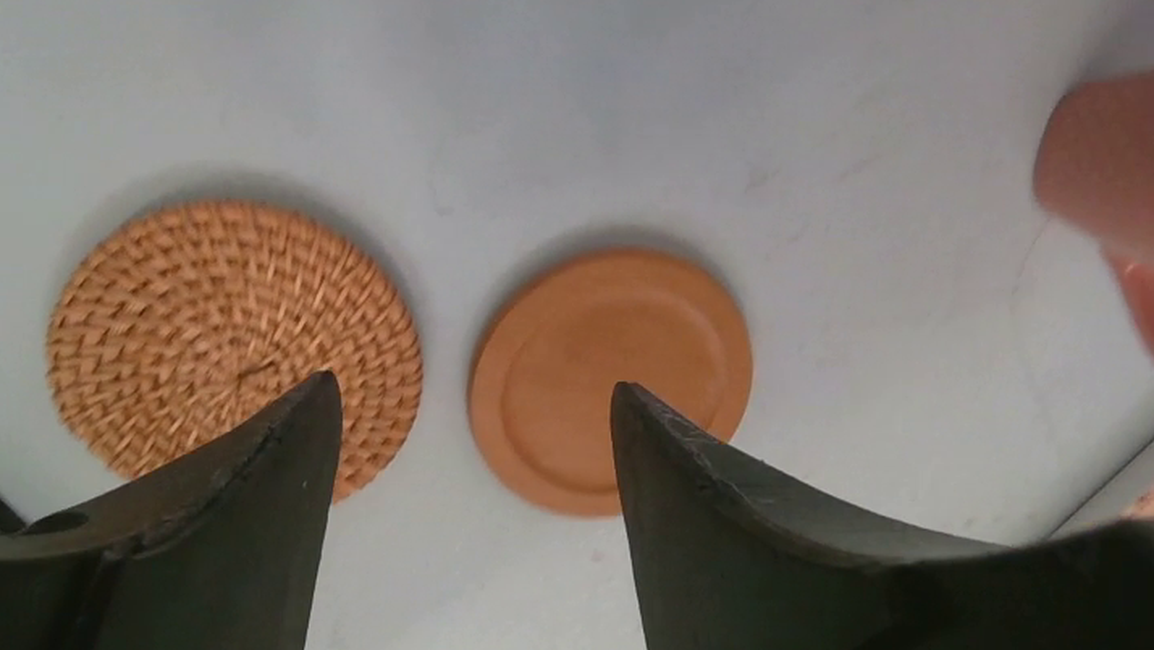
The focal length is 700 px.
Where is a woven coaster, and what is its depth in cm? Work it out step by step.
Location: (225, 299)
Edges: (48, 325), (421, 365)
Size in pixels = √((421 - 48)² + (365 - 325)²) = 375 px
Actual size ≈ 9.8 cm
Distance from the camera = focal length × actual size / size in pixels = 700 × 9.8 / 375 = 18.3 cm
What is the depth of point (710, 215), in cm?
20.2
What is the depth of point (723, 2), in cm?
18.1
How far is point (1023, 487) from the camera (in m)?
0.26
